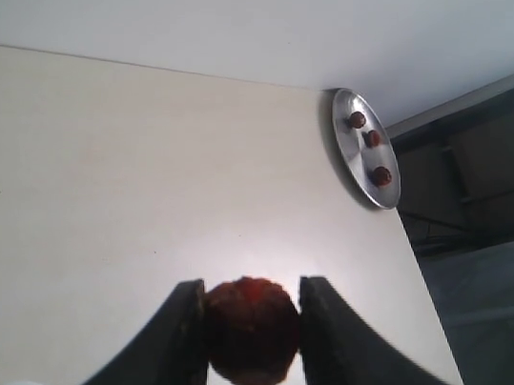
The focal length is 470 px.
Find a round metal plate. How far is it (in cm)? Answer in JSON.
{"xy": [361, 157], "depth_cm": 76.2}
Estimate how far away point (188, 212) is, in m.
0.416
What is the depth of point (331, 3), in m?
0.447
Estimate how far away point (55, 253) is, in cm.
30.9
